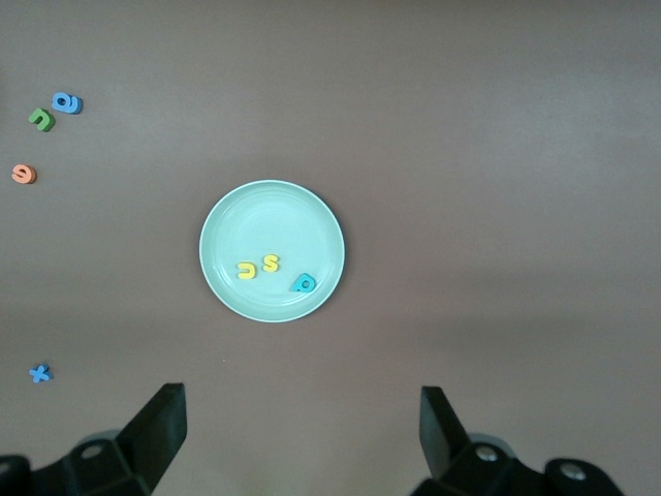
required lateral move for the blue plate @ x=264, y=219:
left
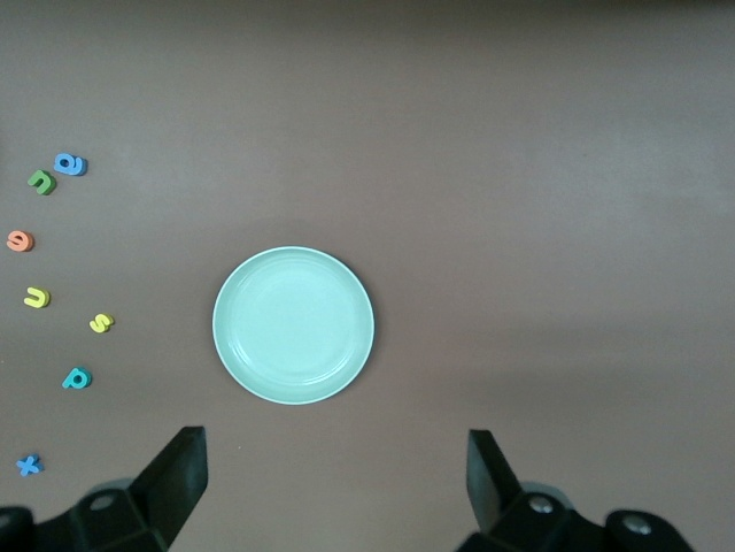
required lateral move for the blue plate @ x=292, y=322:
left
